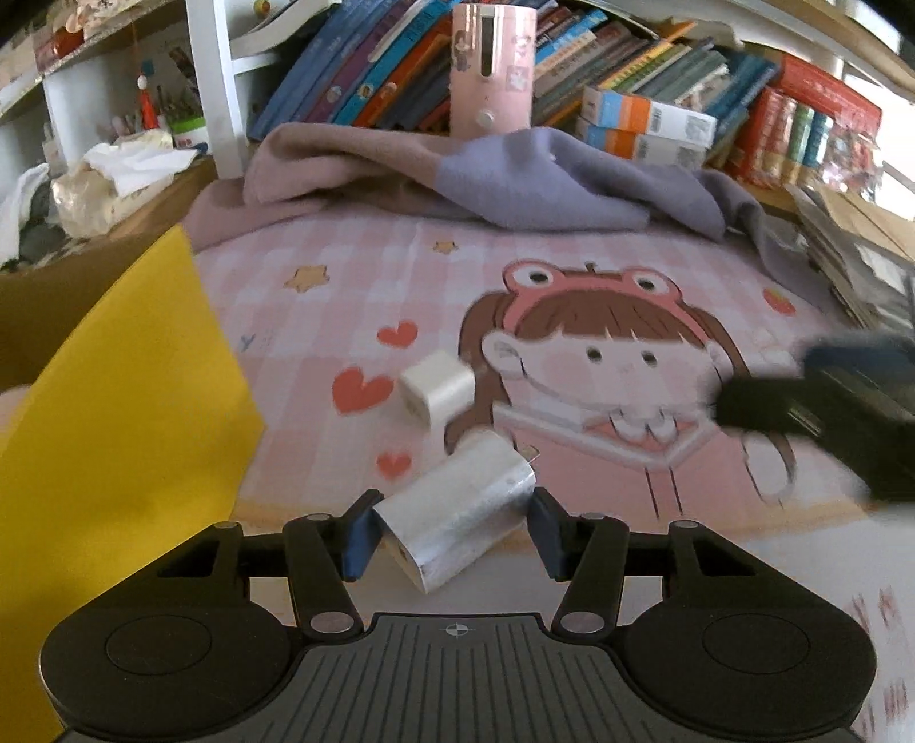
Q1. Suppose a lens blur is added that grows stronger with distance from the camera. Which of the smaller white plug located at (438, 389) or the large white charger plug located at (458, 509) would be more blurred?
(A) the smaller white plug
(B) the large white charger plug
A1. A

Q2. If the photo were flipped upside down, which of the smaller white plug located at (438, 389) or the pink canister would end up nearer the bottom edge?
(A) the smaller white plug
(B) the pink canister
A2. B

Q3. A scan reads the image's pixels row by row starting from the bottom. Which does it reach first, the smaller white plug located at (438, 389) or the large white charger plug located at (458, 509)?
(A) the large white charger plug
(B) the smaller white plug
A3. A

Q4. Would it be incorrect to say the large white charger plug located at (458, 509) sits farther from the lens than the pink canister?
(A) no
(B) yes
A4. B

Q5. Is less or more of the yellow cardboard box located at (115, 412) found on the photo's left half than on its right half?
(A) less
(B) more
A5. B

